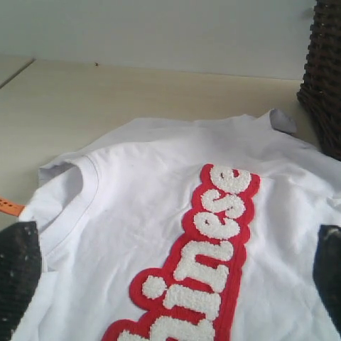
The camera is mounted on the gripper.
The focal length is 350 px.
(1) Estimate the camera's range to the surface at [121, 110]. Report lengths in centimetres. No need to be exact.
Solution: About 54 cm.
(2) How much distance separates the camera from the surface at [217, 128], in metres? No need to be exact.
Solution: About 0.48 m.
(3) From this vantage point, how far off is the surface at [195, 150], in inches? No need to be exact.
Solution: Close to 17 in.
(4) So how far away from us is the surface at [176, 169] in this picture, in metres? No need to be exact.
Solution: Approximately 0.42 m.
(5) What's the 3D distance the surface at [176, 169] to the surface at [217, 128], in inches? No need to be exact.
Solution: About 4 in.
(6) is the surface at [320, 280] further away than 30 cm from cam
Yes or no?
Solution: No.
